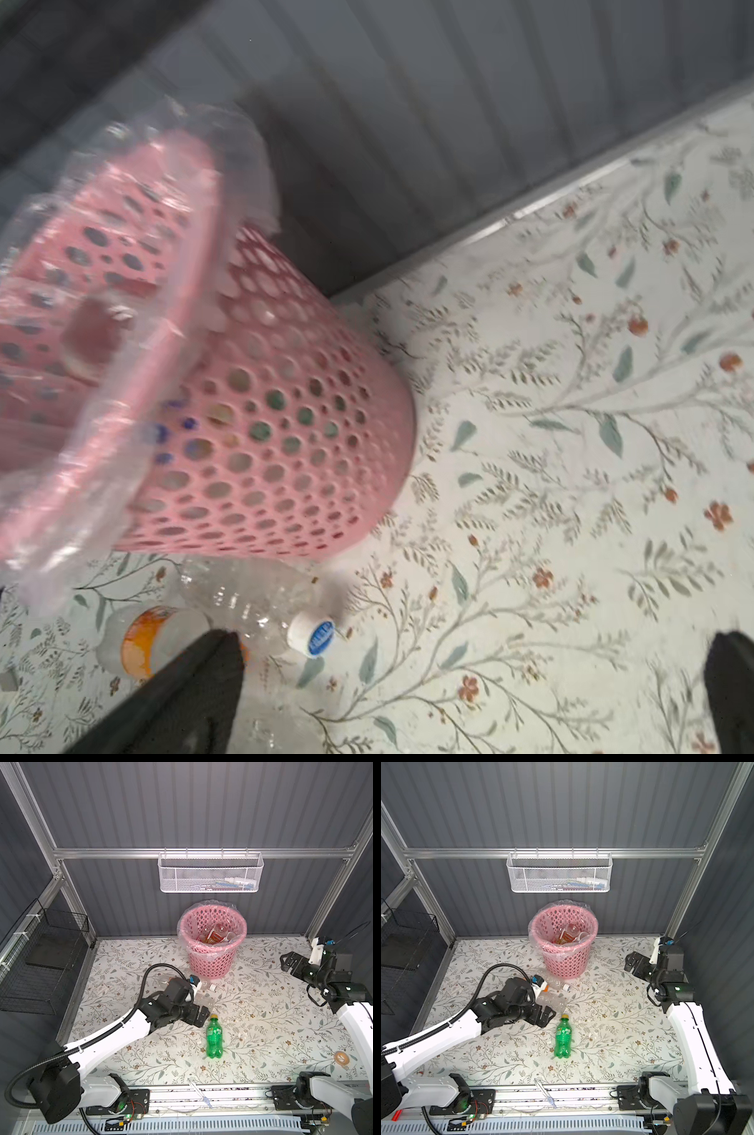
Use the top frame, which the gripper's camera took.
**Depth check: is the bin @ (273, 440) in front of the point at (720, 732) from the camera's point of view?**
no

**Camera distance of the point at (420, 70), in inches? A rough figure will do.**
17

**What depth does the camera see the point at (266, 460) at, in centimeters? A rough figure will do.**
32

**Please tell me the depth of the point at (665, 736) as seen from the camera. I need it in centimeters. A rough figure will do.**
25

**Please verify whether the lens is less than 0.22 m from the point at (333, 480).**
no

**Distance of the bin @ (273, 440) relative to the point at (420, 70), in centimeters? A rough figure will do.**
32

